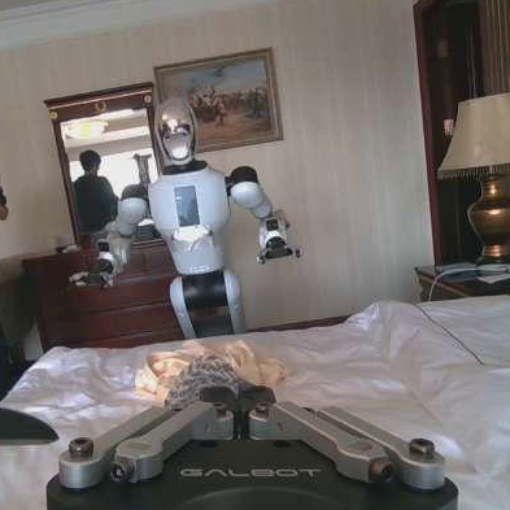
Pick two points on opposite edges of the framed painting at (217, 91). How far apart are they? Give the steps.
Actual size ≈ 60.4 cm
Edge pixels: (212, 57), (227, 146)
Apparent size = √((227 − 212)² + (146 − 57)²) = 90 px
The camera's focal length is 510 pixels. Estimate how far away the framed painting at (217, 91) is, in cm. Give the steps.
Depth = focal length × actual size / apparent size = 510 × 60.4 / 90 = 342.3 cm
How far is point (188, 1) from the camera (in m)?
3.384
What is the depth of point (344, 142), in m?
3.509
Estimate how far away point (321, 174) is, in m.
3.552
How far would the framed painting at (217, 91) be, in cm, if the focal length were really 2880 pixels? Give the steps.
Depth = focal length × actual size / apparent size = 2880 × 60.4 / 90 = 1932.8 cm
